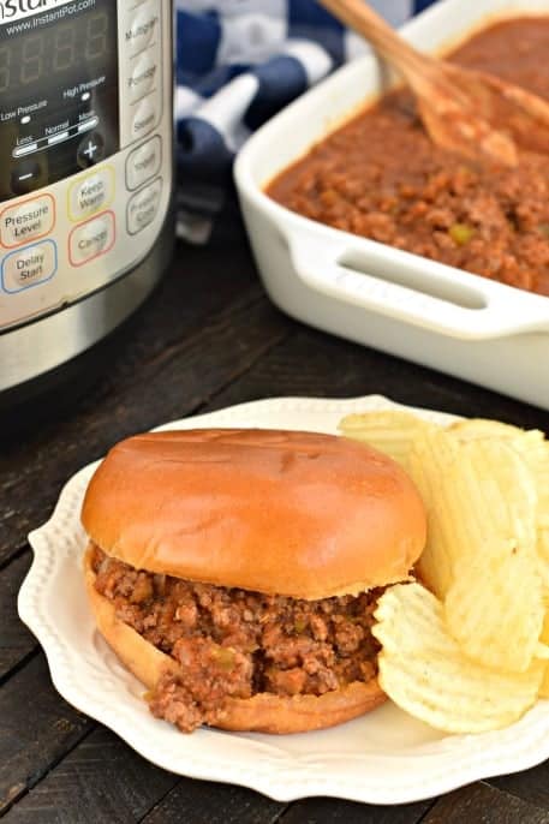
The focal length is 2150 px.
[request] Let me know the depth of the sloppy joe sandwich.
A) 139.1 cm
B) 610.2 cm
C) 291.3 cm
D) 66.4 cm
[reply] D
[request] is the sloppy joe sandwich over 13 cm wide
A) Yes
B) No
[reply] B
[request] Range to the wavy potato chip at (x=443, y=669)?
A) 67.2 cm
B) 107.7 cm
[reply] A
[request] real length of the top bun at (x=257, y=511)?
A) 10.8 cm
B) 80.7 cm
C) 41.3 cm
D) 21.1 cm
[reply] A
